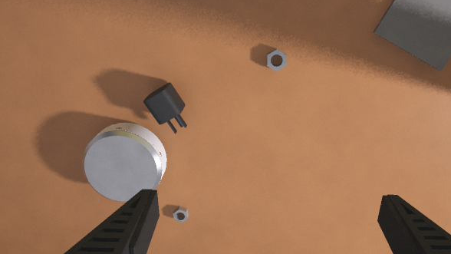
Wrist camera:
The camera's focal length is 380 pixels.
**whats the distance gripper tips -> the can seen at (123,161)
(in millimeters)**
approx. 284 millimeters

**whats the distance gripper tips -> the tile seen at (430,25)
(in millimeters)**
approx. 318 millimeters

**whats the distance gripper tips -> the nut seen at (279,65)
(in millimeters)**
approx. 259 millimeters

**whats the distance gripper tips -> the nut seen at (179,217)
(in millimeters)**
approx. 329 millimeters

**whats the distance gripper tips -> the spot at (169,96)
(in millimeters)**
approx. 251 millimeters

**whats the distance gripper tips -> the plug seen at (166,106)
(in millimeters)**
approx. 250 millimeters

